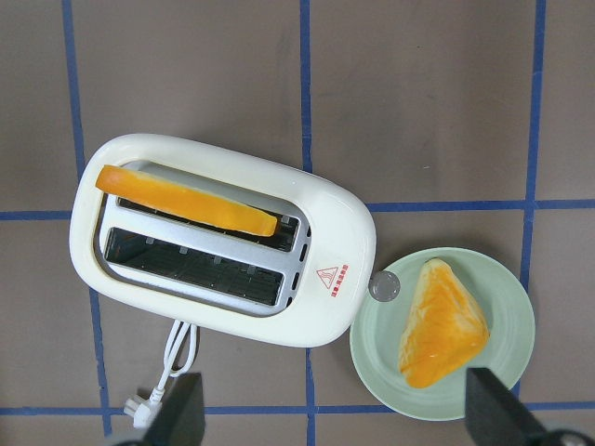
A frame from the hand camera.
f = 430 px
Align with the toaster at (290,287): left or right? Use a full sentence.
The toaster lies to the gripper's left.
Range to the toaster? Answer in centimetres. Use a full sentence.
The camera is separated from the toaster by 31.7 cm.
